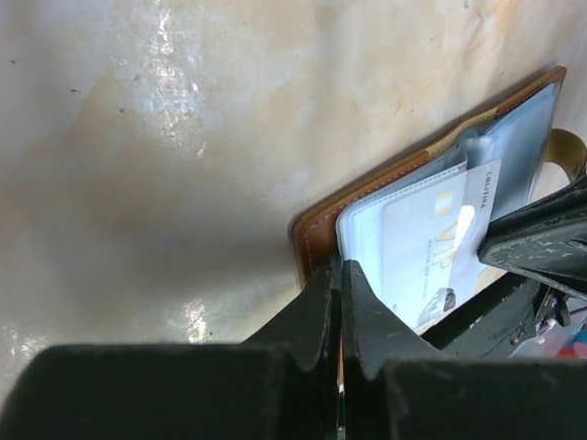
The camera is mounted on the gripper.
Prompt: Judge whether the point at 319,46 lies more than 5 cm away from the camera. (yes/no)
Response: yes

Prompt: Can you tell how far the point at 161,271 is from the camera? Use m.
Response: 0.111

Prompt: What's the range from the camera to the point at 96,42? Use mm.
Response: 78

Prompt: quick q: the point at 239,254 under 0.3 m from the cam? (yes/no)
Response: yes

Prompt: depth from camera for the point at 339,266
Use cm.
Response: 13.5

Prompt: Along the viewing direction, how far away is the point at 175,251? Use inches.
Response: 4.3

